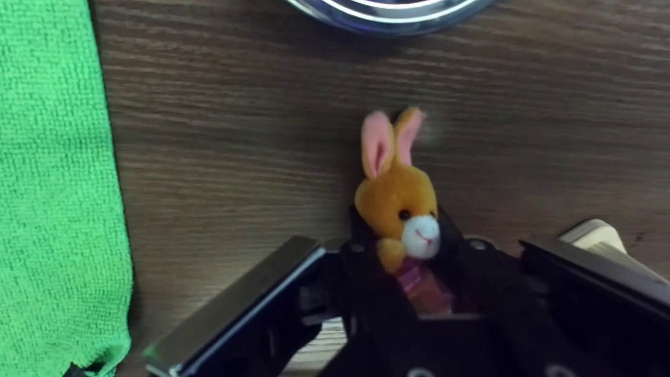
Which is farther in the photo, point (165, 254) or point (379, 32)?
point (165, 254)

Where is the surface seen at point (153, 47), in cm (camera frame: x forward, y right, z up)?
(14.2, -6.8, 5.3)

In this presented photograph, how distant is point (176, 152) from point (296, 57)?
0.06 m

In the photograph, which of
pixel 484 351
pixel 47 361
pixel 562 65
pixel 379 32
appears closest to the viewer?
pixel 484 351

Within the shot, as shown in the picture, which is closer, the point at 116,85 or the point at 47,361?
the point at 116,85

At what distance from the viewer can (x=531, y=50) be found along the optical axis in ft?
0.51

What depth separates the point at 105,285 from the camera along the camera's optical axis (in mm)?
176

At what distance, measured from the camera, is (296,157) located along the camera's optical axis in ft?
0.54

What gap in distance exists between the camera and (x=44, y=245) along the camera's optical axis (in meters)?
0.17

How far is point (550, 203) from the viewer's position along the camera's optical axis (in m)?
0.18

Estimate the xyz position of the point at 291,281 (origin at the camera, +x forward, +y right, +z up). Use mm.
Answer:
(110, -13, -26)

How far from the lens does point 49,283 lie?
173 millimetres

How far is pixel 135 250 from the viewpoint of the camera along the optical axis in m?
0.17

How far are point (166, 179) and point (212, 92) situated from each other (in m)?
0.04

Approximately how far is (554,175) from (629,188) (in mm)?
41

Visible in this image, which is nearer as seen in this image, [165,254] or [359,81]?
[359,81]

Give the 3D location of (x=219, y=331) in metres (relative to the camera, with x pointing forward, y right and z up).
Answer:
(0.089, -0.027, -0.033)

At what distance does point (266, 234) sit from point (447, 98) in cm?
9.9

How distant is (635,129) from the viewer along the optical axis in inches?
6.81

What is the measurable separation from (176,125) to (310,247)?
0.253ft

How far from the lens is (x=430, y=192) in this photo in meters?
0.15

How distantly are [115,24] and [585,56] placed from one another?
0.18 m

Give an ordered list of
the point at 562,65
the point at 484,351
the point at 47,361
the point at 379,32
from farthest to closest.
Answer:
the point at 47,361 > the point at 562,65 > the point at 379,32 > the point at 484,351
